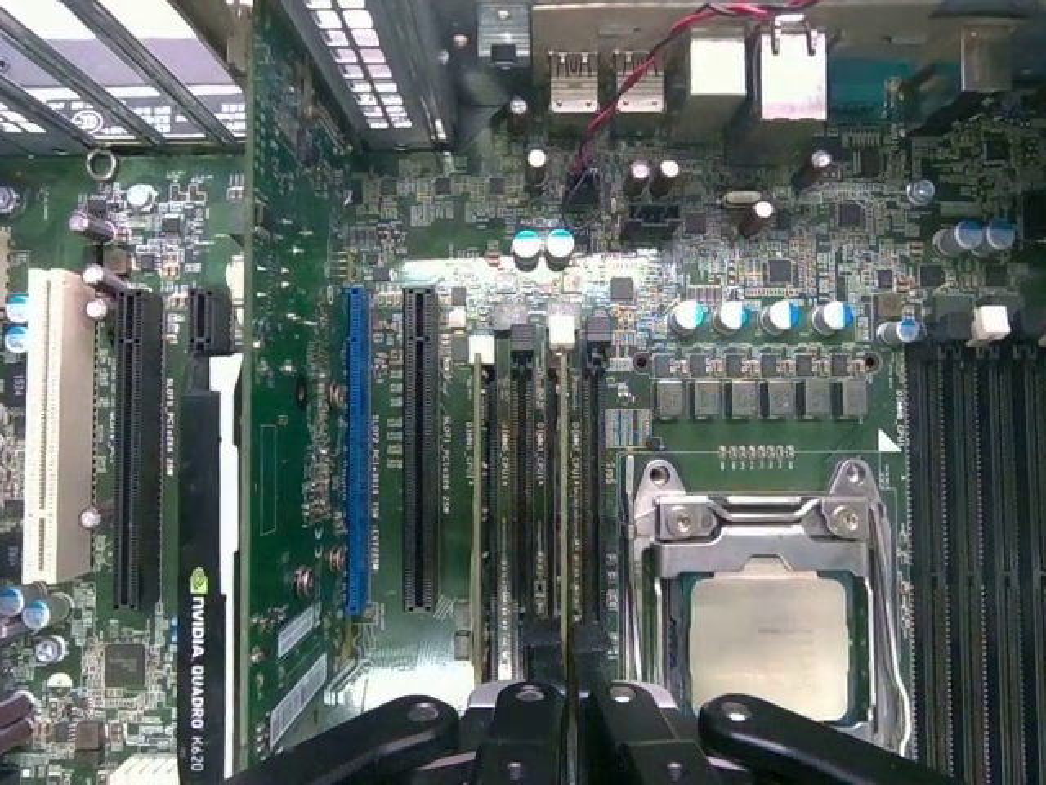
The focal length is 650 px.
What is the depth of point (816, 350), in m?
0.186
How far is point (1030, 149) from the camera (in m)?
0.189
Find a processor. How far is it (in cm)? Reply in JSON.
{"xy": [770, 640], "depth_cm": 17.6}
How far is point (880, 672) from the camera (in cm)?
17.8
